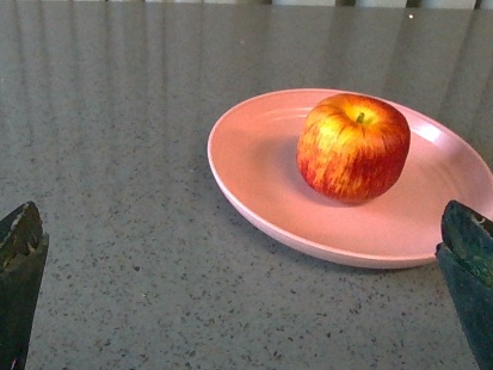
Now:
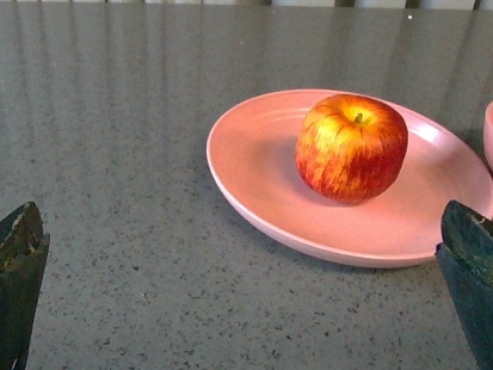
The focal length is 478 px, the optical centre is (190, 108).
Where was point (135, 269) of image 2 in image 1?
[136, 269]
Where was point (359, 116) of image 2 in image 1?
[361, 116]
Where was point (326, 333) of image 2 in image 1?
[328, 334]
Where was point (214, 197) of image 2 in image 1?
[215, 197]
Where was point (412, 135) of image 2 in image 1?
[414, 135]
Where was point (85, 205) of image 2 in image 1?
[85, 205]
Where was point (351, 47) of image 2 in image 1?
[352, 46]
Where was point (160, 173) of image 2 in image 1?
[161, 173]
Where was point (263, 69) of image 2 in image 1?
[263, 69]
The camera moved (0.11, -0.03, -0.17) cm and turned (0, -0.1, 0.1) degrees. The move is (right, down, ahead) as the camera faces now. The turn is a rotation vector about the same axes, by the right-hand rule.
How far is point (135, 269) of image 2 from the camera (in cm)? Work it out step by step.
Match in image 1: (136, 269)
Lens distortion: small
Without the rotation = (136, 269) rotated by (0, 0.1, -0.1) degrees = (137, 269)
Disparity in x = 137 - 135 = 2 px, too small to triangulate
Estimated depth ≈ 28.0 cm
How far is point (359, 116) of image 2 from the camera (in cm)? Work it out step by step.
Match in image 1: (361, 116)
Lens distortion: small
Without the rotation = (361, 116) rotated by (0, 0.1, -0.1) degrees = (362, 116)
Disparity in x = 362 - 359 = 3 px, too small to triangulate
Estimated depth ≈ 31.2 cm
